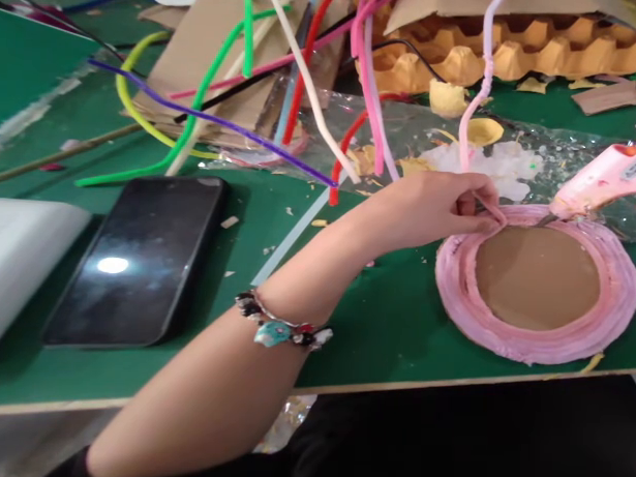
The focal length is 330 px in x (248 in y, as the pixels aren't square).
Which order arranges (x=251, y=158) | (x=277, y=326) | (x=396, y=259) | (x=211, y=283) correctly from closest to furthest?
(x=277, y=326) < (x=396, y=259) < (x=211, y=283) < (x=251, y=158)

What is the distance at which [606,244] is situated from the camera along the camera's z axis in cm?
18.6

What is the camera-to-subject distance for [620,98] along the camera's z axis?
0.23m

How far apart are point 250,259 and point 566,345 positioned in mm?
237

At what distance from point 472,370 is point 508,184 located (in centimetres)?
18.7

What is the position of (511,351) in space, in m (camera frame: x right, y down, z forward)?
(0.117, 0.096, 0.184)

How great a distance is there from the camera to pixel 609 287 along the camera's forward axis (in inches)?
6.97

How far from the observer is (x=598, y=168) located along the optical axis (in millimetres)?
148

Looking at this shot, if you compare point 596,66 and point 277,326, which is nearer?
point 277,326

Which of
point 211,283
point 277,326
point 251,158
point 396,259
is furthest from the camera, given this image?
point 251,158

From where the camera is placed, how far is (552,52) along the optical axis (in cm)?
24.1

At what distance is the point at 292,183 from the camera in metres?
0.30

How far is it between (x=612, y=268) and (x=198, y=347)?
25.8 centimetres

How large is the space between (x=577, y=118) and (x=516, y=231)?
0.18 metres

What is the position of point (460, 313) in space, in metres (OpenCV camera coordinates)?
(0.093, 0.068, 0.208)

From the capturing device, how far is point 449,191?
19.6 cm

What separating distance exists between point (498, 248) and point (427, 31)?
0.33 metres

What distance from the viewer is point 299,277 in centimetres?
18.9

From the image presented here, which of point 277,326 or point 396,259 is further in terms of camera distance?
point 396,259

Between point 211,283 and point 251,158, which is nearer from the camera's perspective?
point 211,283

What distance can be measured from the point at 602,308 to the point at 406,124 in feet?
0.85

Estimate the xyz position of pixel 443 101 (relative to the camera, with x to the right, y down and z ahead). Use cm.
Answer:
(10.4, -16.0, 26.2)

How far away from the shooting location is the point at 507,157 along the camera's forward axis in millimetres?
248
